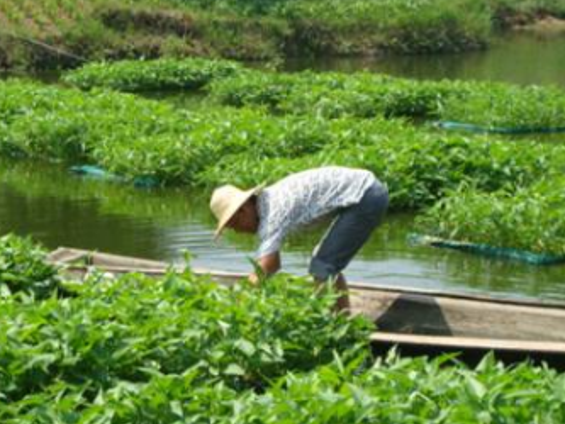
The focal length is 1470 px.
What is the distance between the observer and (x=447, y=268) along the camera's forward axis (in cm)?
1268

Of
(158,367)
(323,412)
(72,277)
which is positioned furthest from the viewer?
(72,277)

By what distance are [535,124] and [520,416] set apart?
14993 millimetres

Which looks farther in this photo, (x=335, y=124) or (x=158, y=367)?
(x=335, y=124)

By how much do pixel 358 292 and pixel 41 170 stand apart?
29.3ft

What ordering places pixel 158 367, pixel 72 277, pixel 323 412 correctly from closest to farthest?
pixel 323 412 < pixel 158 367 < pixel 72 277

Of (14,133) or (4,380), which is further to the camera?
(14,133)

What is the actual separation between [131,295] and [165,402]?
1.83 meters

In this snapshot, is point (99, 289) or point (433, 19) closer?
point (99, 289)

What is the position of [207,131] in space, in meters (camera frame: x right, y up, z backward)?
(-0.87, 0.94, -17.26)

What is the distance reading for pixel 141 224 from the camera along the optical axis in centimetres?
1478

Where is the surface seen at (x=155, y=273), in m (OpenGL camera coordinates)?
(-0.89, -0.43, -10.26)

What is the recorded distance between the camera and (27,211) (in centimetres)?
1553

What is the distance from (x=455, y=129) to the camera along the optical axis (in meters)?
21.6

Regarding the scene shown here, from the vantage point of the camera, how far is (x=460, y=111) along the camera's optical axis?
22.0 m

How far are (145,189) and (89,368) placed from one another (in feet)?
28.8

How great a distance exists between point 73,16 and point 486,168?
18.6 metres

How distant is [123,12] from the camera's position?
32.8m

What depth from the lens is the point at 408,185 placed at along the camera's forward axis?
14894mm

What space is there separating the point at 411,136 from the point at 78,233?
4.21 m

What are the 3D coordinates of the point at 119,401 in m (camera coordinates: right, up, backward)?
(-0.77, -0.90, -6.96)

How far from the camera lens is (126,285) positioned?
9.01 metres

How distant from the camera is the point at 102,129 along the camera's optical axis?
1840 centimetres
